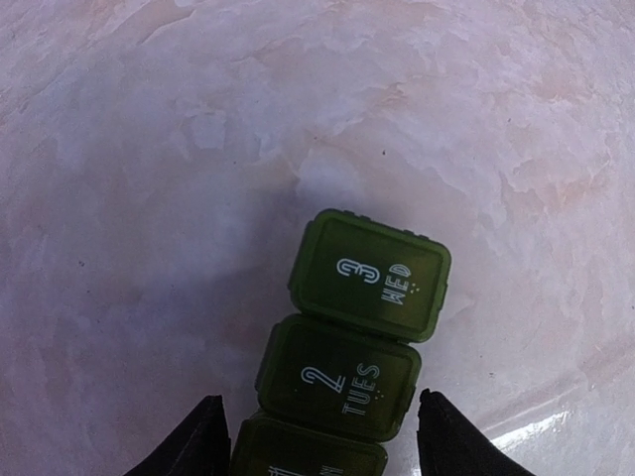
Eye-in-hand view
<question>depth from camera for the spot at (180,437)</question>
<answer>That's 68 millimeters.</answer>
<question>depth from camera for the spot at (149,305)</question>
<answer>That's 111 millimeters.</answer>
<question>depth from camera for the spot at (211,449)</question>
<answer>That's 79 millimeters.</answer>
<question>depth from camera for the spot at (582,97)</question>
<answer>That's 140 millimeters.</answer>
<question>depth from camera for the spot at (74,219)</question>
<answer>That's 116 millimeters.</answer>
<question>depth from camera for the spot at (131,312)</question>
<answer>That's 111 millimeters.</answer>
